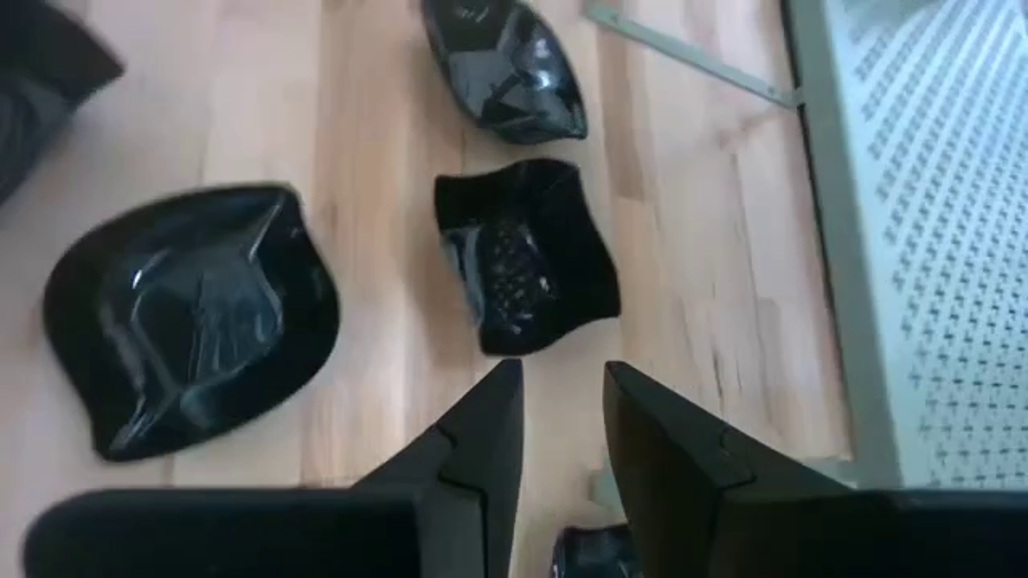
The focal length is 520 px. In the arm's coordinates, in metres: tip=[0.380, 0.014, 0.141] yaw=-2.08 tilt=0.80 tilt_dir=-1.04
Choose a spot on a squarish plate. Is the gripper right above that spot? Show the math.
Squarish plate: pixel (530, 256)
Going straight down, the gripper lands at: (388, 419)
Gap right in the picture ≈ 0.062 m
Gap up in the picture ≈ 0.082 m
Picture right, in the arm's axes = (cos(yaw), sin(yaw)) = (cos(-2.08), sin(-2.08)) = (-0.487, -0.873)
Picture up, in the arm's axes = (-sin(yaw), cos(yaw)) = (0.873, -0.487)
Move = gap right × picture right + gap up × picture up = 0.062 × (-0.487, -0.873) + 0.082 × (0.873, -0.487) = (0.041, -0.094) m
Goal = tip + move = (0.380, 0.014) + (0.041, -0.094) = (0.421, -0.080) m
Length of the move = √(0.041² + (-0.094)²) = 0.103 m
Lined up (within 0.02 m)? 0.103 ≥ 0.02, so no
